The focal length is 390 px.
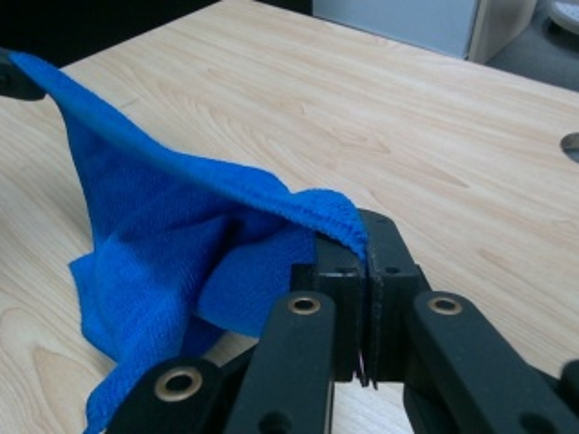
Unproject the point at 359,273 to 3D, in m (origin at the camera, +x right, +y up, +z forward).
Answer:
(0.014, -0.012, 0.080)

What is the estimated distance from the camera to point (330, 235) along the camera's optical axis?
0.10m

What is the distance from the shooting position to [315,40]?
49.8 cm

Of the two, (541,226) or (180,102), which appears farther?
(180,102)

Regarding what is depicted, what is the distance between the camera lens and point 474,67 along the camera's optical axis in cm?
41.8

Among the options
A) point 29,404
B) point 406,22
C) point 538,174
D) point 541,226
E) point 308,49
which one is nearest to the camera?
point 29,404

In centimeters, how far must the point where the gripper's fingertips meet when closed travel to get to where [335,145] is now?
25.0

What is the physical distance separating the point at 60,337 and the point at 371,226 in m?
0.23

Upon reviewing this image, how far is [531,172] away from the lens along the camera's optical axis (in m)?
0.30

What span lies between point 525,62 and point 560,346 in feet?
5.51

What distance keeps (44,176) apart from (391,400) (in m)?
0.34

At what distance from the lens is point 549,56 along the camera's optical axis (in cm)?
152.1

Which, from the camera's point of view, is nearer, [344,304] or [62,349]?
[344,304]

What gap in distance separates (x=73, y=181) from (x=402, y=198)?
28.0 centimetres

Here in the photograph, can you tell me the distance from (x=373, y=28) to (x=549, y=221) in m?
1.62

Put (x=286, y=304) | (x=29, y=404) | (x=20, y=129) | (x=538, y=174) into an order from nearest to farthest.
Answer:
(x=286, y=304), (x=29, y=404), (x=538, y=174), (x=20, y=129)

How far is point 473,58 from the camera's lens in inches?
56.71

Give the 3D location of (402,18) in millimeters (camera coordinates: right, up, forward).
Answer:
(452, 791, 1535)

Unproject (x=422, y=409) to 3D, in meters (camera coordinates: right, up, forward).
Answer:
(0.023, -0.033, 0.066)

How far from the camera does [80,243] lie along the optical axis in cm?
30.3

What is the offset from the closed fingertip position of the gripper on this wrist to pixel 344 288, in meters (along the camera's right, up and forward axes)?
(-0.005, -0.008, -0.033)

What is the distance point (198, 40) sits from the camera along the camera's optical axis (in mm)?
528

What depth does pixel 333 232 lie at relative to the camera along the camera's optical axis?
9.4 cm

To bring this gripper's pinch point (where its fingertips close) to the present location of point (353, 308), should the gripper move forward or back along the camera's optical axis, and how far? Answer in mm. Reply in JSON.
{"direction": "back", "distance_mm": 32}

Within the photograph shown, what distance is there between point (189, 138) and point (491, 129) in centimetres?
27.9

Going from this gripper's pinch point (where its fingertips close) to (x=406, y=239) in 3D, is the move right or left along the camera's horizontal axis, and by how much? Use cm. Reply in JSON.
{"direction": "right", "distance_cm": 6.6}

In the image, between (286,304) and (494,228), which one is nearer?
(286,304)
